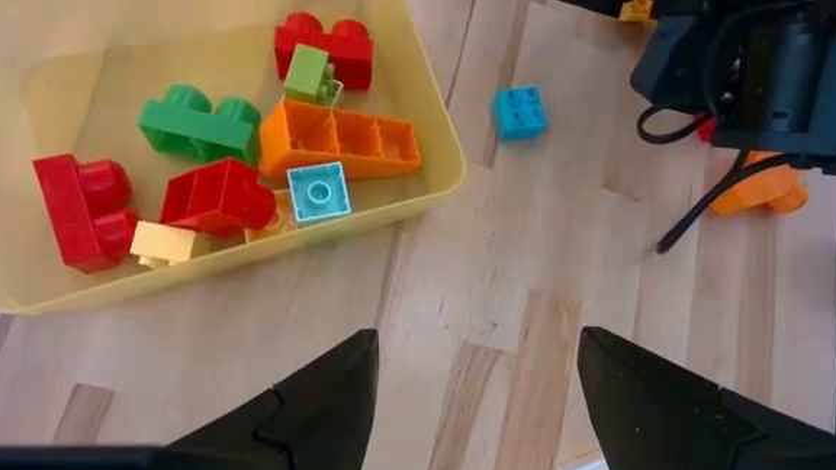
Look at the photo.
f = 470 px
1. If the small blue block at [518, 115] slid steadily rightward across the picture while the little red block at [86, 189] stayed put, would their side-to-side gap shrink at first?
no
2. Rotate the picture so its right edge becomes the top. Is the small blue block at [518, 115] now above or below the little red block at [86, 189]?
above
